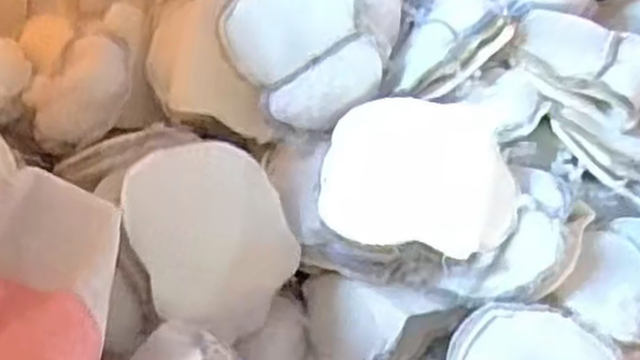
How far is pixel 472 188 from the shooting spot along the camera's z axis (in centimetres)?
69.4

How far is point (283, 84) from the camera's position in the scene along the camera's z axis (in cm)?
77.1

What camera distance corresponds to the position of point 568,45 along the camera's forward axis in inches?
32.46

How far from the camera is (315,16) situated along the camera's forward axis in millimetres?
773

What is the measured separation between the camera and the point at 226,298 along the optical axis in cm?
70.6

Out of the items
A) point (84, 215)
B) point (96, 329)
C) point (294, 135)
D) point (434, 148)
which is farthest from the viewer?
point (294, 135)

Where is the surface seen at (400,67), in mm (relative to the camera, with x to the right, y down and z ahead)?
(78, -109, 794)

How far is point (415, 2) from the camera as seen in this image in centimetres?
87.9

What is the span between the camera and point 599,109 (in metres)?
0.80

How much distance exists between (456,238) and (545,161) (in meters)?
0.14

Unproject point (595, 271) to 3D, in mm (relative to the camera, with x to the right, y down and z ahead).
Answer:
(241, 80, 709)

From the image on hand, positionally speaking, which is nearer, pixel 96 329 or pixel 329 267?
pixel 96 329

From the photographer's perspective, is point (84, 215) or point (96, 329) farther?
point (84, 215)

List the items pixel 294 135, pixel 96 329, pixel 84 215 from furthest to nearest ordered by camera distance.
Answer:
pixel 294 135, pixel 84 215, pixel 96 329

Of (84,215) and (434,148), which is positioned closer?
(84,215)

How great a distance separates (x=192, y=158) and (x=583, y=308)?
359 mm

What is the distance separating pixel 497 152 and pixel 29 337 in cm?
42.4

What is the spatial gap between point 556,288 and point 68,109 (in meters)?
0.49

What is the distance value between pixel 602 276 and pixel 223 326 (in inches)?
13.15

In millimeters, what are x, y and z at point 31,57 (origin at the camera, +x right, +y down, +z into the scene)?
(-303, -128, 851)

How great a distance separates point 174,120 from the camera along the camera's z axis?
81.2 cm

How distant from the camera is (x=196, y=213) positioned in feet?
2.32

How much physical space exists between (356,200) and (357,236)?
3.3 centimetres
